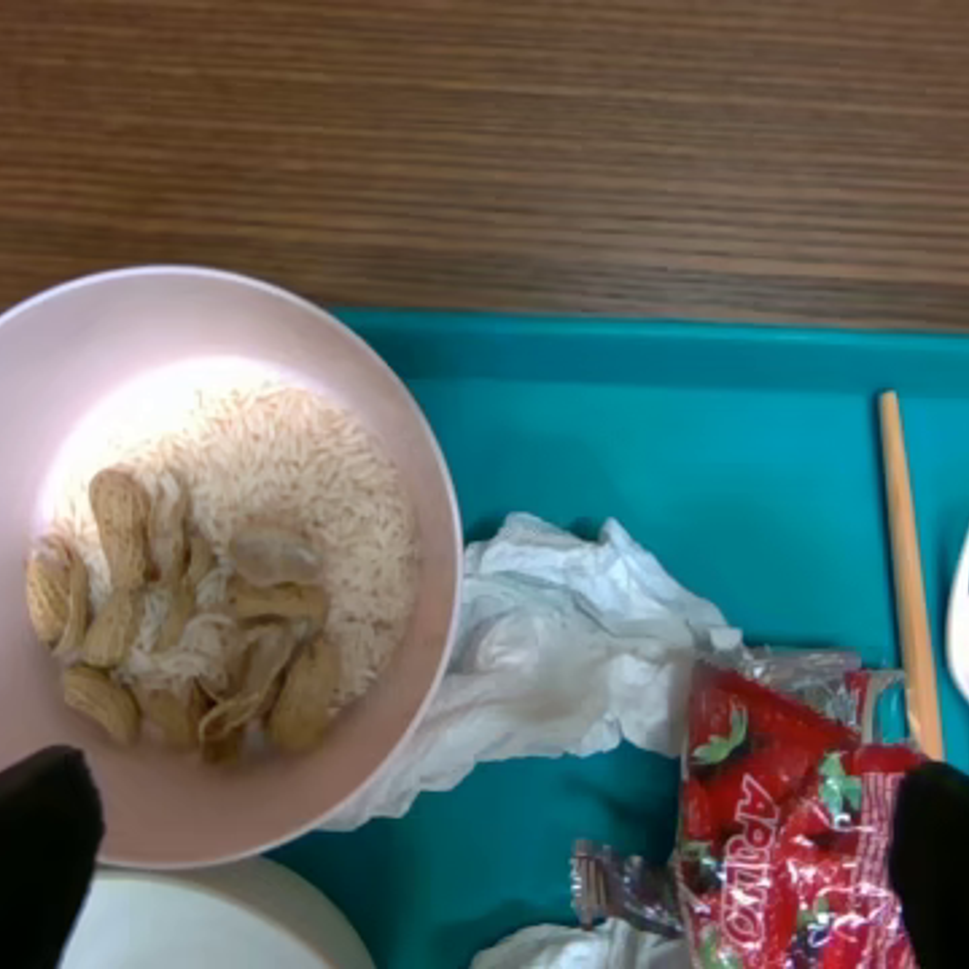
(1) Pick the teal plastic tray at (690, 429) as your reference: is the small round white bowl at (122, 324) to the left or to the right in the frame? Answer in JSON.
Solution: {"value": "left"}
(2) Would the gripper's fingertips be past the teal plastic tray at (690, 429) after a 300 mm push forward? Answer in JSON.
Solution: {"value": true}
